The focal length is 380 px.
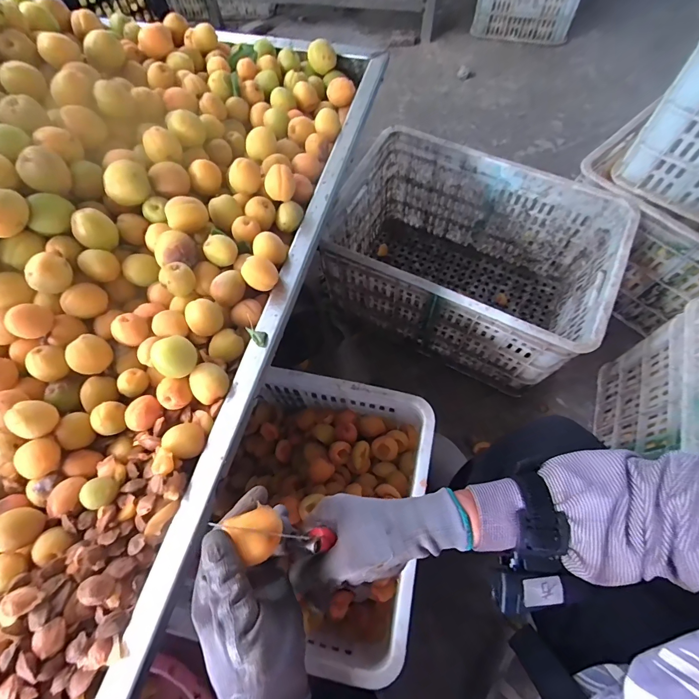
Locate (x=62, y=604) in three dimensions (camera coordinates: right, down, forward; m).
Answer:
(-0.233, 0.207, 0.305)

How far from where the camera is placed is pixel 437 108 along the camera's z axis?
51.20 inches

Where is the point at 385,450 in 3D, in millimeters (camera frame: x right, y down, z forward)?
(58, 163, 602)

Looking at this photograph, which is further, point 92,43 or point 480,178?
point 480,178

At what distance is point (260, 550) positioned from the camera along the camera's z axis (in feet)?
0.848

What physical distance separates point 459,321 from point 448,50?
126.6cm

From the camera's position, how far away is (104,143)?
482mm

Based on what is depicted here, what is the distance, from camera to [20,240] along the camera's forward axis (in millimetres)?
401

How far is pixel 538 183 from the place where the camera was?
751mm

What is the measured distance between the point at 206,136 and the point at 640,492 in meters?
0.610

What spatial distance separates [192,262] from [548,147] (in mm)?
1233

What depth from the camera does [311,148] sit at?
1.764 feet

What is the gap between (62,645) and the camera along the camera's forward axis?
0.296 meters

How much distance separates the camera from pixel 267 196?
48.2 centimetres

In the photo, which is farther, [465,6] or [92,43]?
[465,6]

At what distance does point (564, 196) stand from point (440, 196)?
0.268 metres

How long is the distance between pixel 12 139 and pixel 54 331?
0.218 metres

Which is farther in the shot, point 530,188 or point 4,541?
point 530,188

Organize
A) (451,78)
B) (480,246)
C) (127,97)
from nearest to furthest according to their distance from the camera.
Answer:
(127,97)
(480,246)
(451,78)

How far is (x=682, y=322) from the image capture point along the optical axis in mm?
625

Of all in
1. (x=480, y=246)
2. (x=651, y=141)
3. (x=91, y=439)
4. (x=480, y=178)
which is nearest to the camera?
(x=91, y=439)

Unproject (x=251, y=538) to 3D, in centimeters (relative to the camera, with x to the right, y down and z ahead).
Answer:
(-6.7, 13.0, 25.7)

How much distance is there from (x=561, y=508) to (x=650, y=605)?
20.4cm
